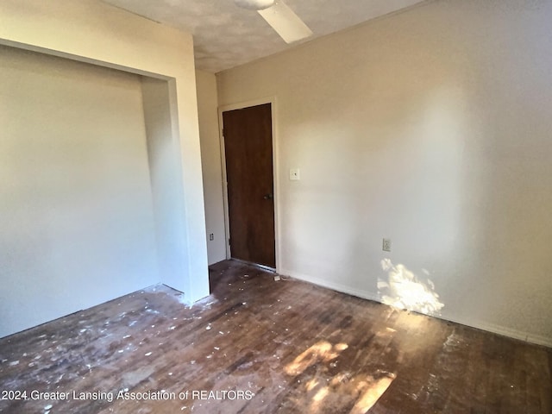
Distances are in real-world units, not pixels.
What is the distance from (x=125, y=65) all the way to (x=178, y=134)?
0.64m

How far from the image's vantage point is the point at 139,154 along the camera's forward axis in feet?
9.82

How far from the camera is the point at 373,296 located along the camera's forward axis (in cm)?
274

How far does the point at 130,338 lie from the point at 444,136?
9.49ft

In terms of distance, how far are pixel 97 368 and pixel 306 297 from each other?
177cm

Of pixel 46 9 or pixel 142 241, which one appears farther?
pixel 142 241

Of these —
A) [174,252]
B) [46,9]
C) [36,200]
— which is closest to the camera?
[46,9]

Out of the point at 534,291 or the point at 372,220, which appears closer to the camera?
the point at 534,291

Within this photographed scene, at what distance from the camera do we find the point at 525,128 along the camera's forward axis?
1922 millimetres

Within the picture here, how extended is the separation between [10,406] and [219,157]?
2.92 metres

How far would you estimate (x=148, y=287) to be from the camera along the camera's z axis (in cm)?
314

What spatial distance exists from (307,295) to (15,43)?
291cm

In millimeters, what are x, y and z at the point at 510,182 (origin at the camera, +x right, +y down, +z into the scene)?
(1631, -171, 2002)

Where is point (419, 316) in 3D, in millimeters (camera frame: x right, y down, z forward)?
(1222, 928, 2445)

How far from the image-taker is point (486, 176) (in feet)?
6.82

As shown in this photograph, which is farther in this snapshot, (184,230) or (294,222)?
(294,222)

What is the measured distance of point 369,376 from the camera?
178 cm

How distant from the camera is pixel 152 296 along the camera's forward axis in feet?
9.68

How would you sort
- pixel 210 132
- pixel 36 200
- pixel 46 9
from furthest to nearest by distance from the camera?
pixel 210 132 → pixel 36 200 → pixel 46 9

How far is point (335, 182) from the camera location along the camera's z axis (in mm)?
2850

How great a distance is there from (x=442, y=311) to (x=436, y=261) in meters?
0.42

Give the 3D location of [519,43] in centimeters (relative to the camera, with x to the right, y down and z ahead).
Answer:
(160, -107, 188)

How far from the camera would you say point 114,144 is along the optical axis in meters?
2.79
